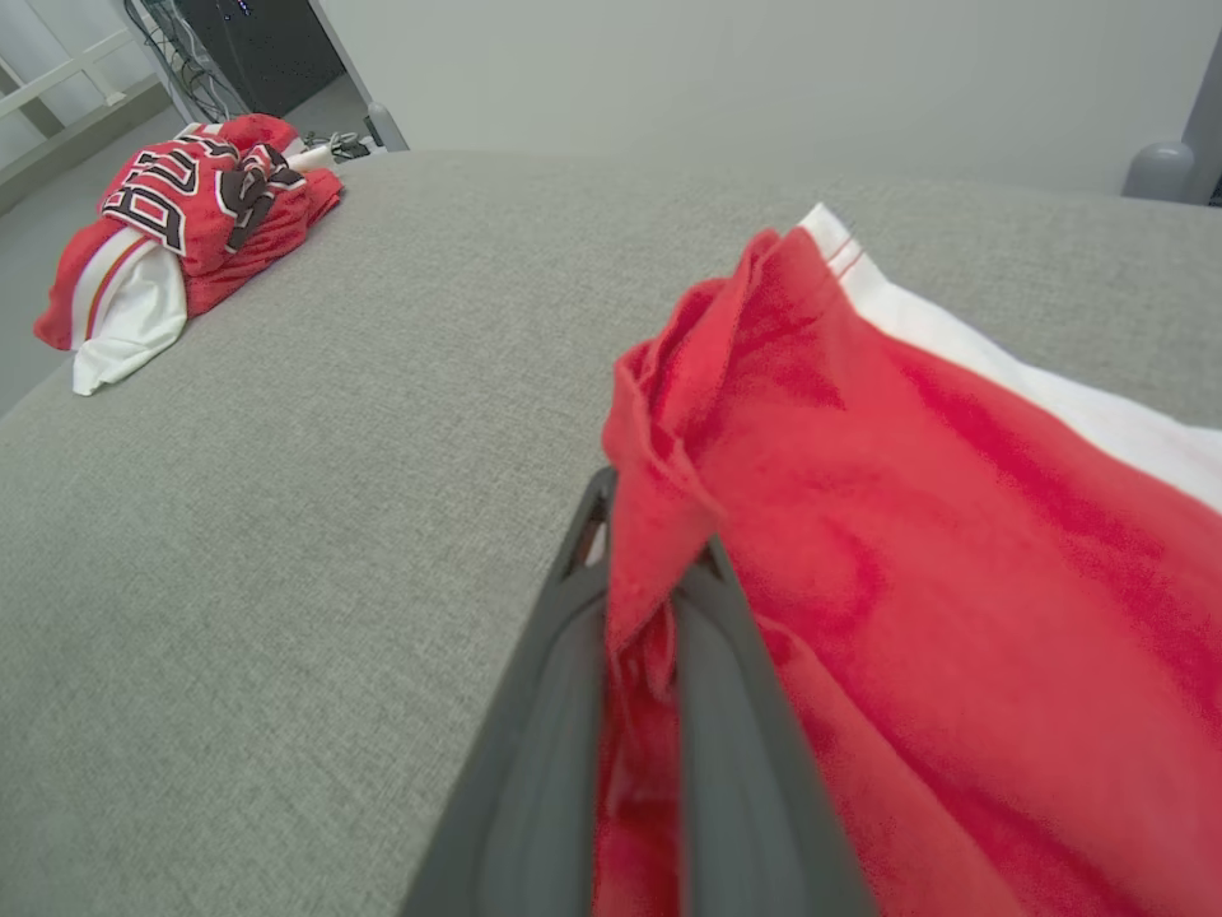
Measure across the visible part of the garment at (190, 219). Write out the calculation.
Real size ≈ 21.4 cm
Endpoints: (39, 337), (296, 138)
Apparent size = sqrt((296 - 39)^2 + (337 - 138)^2) = 325 px
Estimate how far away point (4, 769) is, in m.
0.203
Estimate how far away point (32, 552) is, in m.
0.267
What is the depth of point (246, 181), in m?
0.353
